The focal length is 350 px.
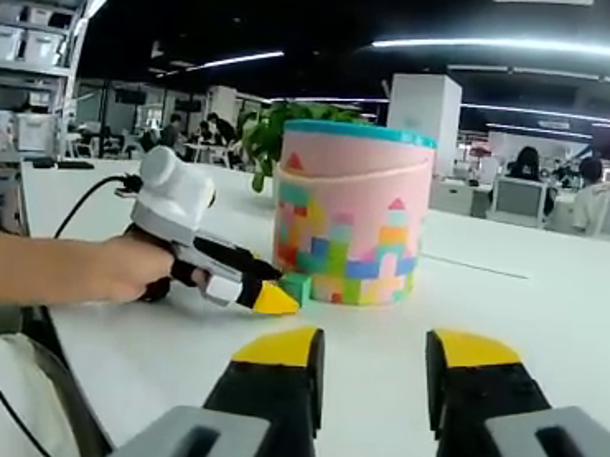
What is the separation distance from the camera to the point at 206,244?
1.212ft

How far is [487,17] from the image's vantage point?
9.218 feet

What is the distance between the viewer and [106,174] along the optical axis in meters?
1.16

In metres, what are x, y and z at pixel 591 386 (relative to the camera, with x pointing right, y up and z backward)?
(0.234, -0.154, -0.201)

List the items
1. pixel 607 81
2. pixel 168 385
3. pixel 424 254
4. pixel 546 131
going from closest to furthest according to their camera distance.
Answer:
pixel 168 385, pixel 424 254, pixel 607 81, pixel 546 131

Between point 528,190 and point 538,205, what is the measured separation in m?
0.14

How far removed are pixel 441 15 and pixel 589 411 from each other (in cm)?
399.4

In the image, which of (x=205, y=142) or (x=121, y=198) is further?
(x=205, y=142)

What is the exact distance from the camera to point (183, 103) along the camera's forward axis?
5617mm

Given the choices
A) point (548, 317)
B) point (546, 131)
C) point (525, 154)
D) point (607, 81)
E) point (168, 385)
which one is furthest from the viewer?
point (546, 131)

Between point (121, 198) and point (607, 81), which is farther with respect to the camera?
point (607, 81)

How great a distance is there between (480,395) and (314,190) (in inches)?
12.55

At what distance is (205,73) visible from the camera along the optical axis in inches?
219.19

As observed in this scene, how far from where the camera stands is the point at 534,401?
6.4 cm

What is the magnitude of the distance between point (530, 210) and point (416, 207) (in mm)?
2495

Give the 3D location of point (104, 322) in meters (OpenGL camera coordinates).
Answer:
(-0.189, -0.093, -0.277)

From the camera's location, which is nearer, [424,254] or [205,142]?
[424,254]

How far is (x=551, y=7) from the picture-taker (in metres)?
2.17

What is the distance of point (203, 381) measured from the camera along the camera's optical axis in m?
0.23

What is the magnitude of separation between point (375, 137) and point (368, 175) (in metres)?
0.04

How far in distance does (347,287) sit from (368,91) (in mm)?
5551

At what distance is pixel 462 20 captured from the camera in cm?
304.0

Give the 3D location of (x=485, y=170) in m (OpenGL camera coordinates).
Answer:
(2.615, 0.791, -4.497)
